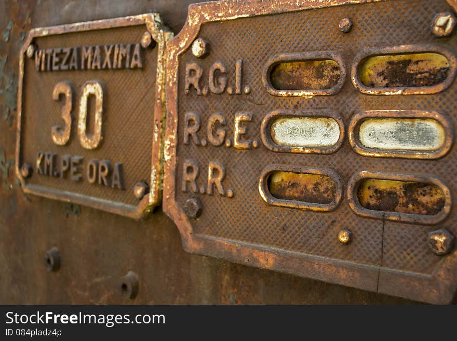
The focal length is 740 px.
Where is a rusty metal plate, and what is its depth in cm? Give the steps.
Pixel: (94, 113)
Edges: (89, 205), (97, 21)
Size in the image = √((97 - 89)² + (205 - 21)²) = 184 px
Physical size ≈ 14.4 cm
Depth = focal length × physical size / size in the image = 740 × 14.4 / 184 = 57.9 cm
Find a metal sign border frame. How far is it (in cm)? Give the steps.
Pixel: (158, 114)
Edges: (105, 209), (111, 19)
Size in the image = √((111 - 105)² + (209 - 19)²) = 190 px
Physical size ≈ 14.1 cm
Depth = focal length × physical size / size in the image = 740 × 14.1 / 190 = 54.9 cm
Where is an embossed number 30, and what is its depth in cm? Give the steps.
Pixel: (82, 115)
Edges: (82, 147), (84, 83)
Size in the image = √((84 - 82)² + (147 - 83)²) = 64 px
Physical size ≈ 5.1 cm
Depth = focal length × physical size / size in the image = 740 × 5.1 / 64 = 59.0 cm
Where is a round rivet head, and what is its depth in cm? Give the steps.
Pixel: (129, 285)
Edges: (128, 299), (131, 271)
Size in the image = √((131 - 128)² + (299 - 271)²) = 28 px
Physical size ≈ 2.2 cm
Depth = focal length × physical size / size in the image = 740 × 2.2 / 28 = 58.1 cm
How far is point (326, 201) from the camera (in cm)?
47.3
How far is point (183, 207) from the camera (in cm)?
52.2
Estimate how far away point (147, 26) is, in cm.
53.9
